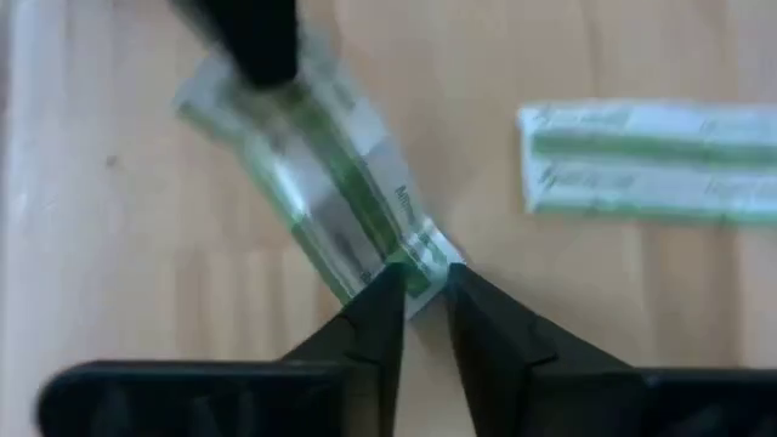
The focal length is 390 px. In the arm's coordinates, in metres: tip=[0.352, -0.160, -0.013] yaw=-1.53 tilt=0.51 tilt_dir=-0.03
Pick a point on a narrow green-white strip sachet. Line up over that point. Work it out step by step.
Narrow green-white strip sachet: pixel (346, 182)
Going straight down, the gripper lands at: (427, 290)
Offset right in the picture ≈ -0.021 m
Offset up in the picture ≈ 0.025 m
Picture right, in the arm's axes = (cos(yaw), sin(yaw)) = (cos(-1.53), sin(-1.53)) = (0.041, -0.999)
Picture up, in the arm's axes = (-sin(yaw), cos(yaw)) = (0.999, 0.041)
Move = offset right × picture right + offset up × picture up = -0.021 × (0.041, -0.999) + 0.025 × (0.999, 0.041) = (0.024, 0.022) m
Target = tip + move = (0.352, -0.160) + (0.024, 0.022) = (0.376, -0.138) m
Length of the move = √(0.024² + 0.022²) = 0.033 m
Lined up before the move (within 0.02 m)? 0.033 ≥ 0.02, so no
